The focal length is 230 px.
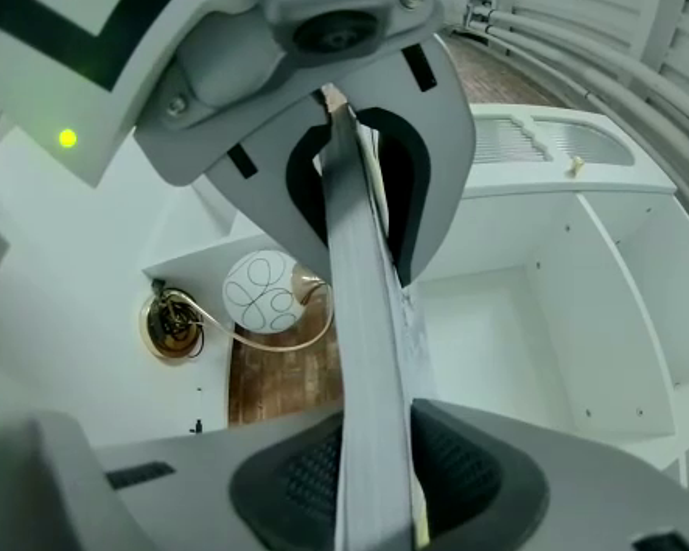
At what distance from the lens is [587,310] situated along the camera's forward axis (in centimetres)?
25.0

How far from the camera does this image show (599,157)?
0.851 ft

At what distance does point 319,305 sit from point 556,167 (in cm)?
60.0

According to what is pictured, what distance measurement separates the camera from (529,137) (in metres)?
0.322

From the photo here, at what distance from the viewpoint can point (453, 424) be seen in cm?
5.8

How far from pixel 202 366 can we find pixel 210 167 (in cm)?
59.8

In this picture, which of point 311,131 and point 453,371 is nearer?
point 311,131

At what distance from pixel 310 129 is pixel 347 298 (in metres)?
0.071

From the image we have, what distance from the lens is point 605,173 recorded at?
0.229 metres

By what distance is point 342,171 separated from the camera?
0.117 m

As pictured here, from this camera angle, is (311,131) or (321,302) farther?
(321,302)

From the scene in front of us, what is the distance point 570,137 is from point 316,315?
2.390 ft

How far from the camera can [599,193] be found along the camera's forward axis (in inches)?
9.45

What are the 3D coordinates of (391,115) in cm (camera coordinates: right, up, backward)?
(1.6, 6.3, -8.2)

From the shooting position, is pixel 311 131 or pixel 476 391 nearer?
pixel 311 131

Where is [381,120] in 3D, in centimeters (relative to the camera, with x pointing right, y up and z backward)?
(1.3, 6.3, -8.6)

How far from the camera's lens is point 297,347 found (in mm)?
587

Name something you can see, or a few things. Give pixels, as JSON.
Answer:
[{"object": "book", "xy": [367, 411]}]
